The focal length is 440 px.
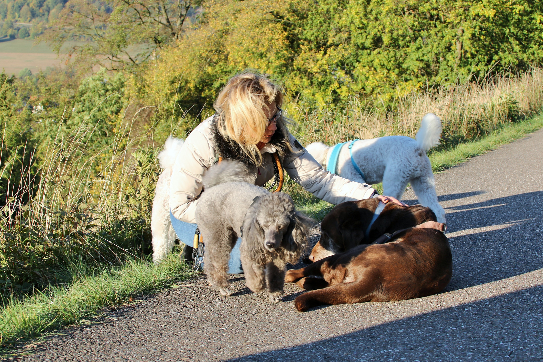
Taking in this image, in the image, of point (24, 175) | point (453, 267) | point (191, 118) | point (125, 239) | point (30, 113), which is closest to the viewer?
point (453, 267)

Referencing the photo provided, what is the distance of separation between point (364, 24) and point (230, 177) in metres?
14.2

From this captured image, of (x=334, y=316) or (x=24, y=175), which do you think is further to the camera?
(x=24, y=175)

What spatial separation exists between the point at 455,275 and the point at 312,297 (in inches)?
47.3

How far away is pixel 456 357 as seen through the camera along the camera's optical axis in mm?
2162

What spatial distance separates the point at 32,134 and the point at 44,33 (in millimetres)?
20163

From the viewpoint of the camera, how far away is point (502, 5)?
13953mm

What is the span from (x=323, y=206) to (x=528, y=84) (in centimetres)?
1090

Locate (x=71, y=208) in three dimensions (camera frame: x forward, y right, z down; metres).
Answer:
(4.36, -1.98, 0.27)

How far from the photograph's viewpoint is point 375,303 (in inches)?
112

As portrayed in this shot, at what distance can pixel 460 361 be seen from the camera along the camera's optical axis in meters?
2.12

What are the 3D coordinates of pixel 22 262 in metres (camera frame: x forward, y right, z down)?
(3.76, -2.12, 0.70)

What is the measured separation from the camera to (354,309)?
276 centimetres

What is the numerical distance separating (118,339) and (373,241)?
6.13ft

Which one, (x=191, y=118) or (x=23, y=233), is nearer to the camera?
(x=23, y=233)

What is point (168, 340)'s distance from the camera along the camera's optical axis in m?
2.51

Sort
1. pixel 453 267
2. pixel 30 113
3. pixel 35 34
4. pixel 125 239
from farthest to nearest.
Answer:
pixel 35 34, pixel 30 113, pixel 125 239, pixel 453 267

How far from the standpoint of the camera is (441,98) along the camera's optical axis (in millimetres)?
10055

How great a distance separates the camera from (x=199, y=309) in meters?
2.92

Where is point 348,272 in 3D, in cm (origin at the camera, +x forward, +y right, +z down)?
(289, 51, 60)

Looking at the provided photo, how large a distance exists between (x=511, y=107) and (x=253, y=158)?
1016 cm

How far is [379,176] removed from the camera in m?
5.30

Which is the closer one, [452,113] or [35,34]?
[452,113]
